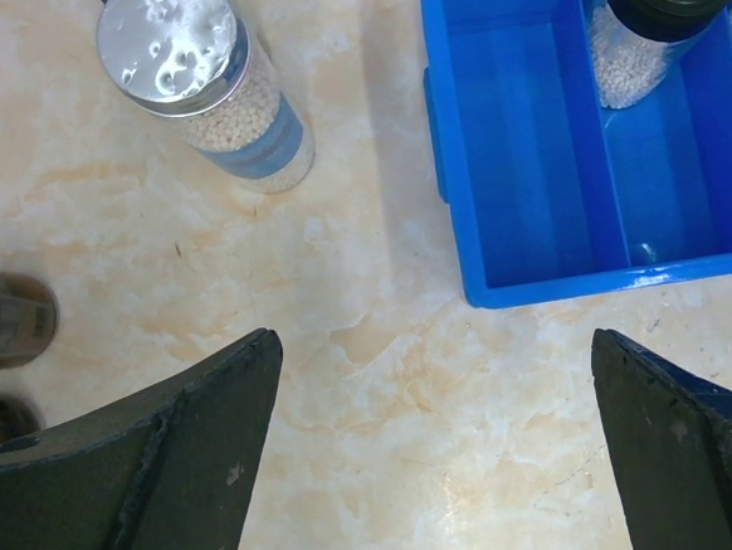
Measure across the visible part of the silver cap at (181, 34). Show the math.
Actual size ≈ 5.5 cm
Opposite edges: (113, 80), (229, 3)
Apparent size = sqrt((229 - 113)^2 + (80 - 3)^2) = 139 px
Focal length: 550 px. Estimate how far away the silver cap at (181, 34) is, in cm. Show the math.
Distance = focal length * actual size / apparent size = 550 * 5.5 / 139 = 21.8 cm
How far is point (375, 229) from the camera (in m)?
0.36
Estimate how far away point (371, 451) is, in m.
0.34
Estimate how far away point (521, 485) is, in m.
0.34
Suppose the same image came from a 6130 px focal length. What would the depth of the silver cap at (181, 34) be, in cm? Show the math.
Distance = focal length * actual size / apparent size = 6130 * 5.5 / 139 = 242.6 cm
